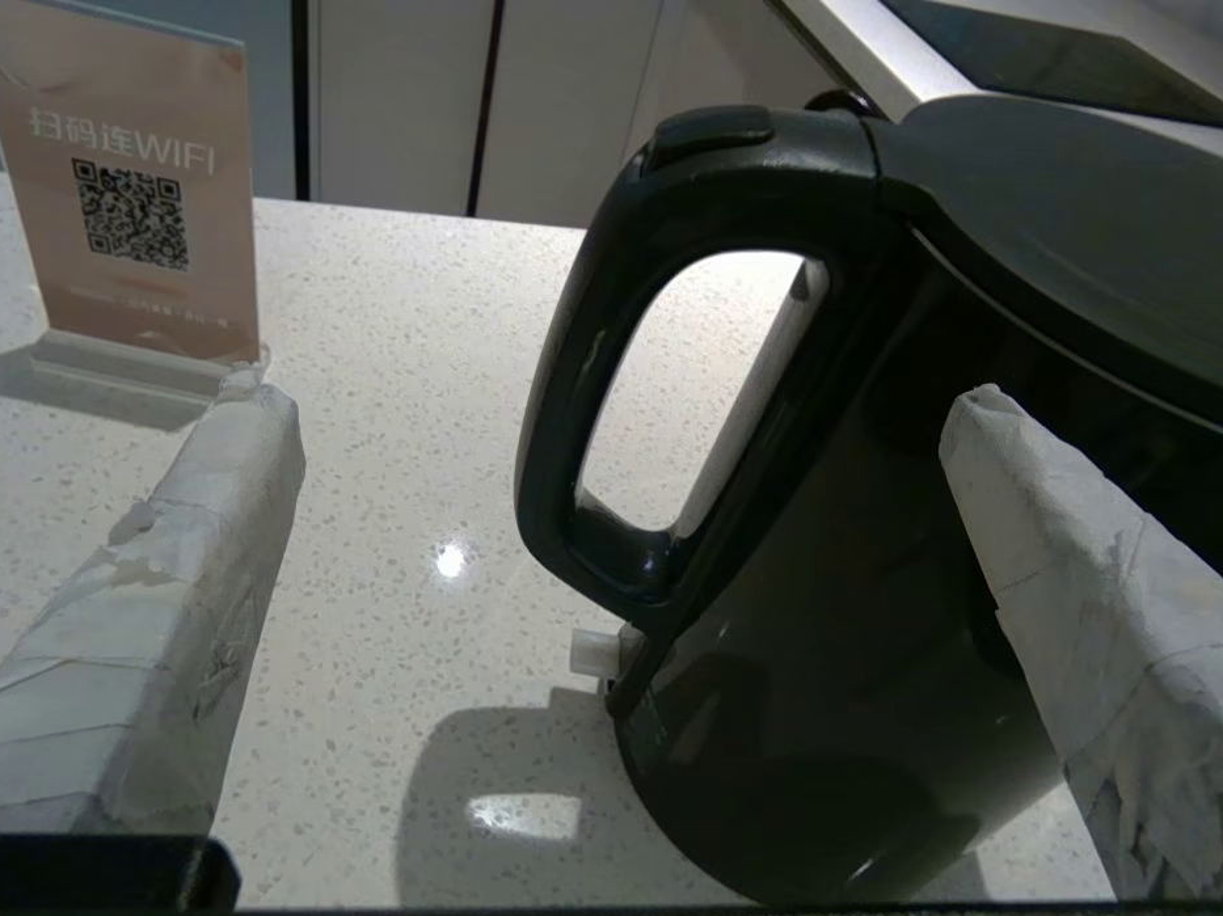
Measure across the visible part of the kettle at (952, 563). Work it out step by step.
Physical span ≈ 20.8 cm
Edge pixels: (952, 100), (952, 860)
Apparent span = 860 − 100 = 760 px
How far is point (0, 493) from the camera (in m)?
0.334
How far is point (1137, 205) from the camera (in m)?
0.178
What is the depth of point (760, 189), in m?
0.167
